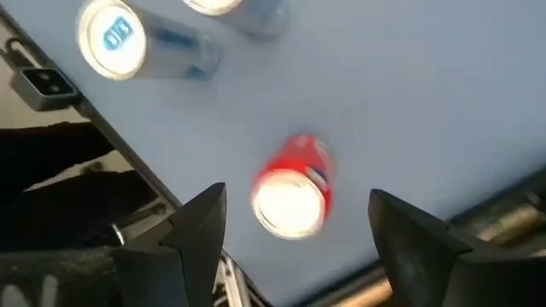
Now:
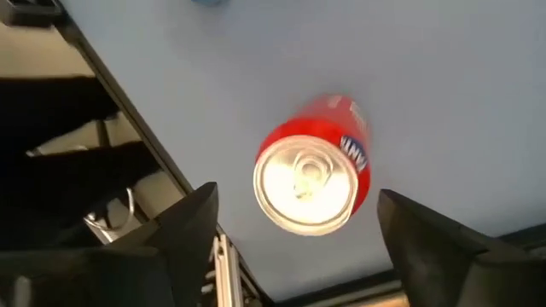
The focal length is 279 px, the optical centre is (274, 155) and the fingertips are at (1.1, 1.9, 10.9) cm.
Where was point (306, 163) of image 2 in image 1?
[287, 190]
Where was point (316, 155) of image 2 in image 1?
[292, 184]
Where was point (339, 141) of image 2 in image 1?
[308, 173]
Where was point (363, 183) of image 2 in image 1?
[328, 200]
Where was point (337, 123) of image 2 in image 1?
[305, 158]
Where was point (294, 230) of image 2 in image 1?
[285, 237]
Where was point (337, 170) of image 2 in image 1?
[309, 193]
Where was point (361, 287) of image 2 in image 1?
[348, 283]
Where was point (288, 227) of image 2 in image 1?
[281, 235]
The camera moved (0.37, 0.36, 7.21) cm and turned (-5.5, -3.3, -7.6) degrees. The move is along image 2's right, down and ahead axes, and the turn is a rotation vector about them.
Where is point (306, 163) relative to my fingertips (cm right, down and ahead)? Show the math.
In image 1: (287, 190)
Lens distortion: small
With the camera's turn undone = (287, 190) rotated by (5.5, 3.3, 7.6) degrees = (300, 166)
Shift in x = 300 - 306 = -6 px, too small to triangulate
Depth by eye ~ 14.7 cm
Right of the camera = (x - centre x) * depth / focal length = (306 - 274) * 14.7 / 279 = 1.7 cm
Down from the camera = (y - centre y) * depth / focal length = (163 - 155) * 14.7 / 279 = 0.4 cm
From the fingertips = (right, down, depth) - fingertips = (1.7, 0.4, 14.7) - (1.1, 1.9, 10.9) = (0.6, -1.5, 3.8) cm
Would closing now pinch that exact spot? no
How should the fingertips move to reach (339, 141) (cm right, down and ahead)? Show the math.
In image 1: (308, 173)
Lens distortion: small, but the shift is too small to rely on once the turn is undone
Depth by eye ~ 14.3 cm
Right of the camera = (x - centre x) * depth / focal length = (339 - 274) * 14.3 / 279 = 3.3 cm
Down from the camera = (y - centre y) * depth / focal length = (141 - 155) * 14.3 / 279 = -0.7 cm
From the fingertips = (right, down, depth) - fingertips = (3.3, -0.7, 14.3) - (1.1, 1.9, 10.9) = (2.2, -2.6, 3.4) cm
Would closing now pinch that exact spot? no
